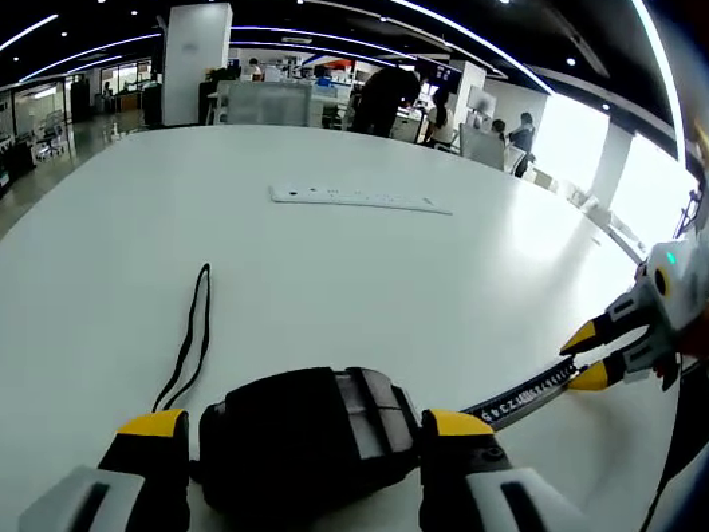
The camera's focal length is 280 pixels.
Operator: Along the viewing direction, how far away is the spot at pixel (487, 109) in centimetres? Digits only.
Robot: 381.2
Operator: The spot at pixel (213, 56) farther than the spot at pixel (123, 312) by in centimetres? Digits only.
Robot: 337.8
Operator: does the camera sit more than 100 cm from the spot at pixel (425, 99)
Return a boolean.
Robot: true
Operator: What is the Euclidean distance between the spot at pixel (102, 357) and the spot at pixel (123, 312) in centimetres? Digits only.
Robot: 4.3
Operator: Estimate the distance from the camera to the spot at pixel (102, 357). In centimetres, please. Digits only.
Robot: 12.7
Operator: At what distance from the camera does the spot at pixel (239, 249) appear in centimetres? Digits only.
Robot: 25.4
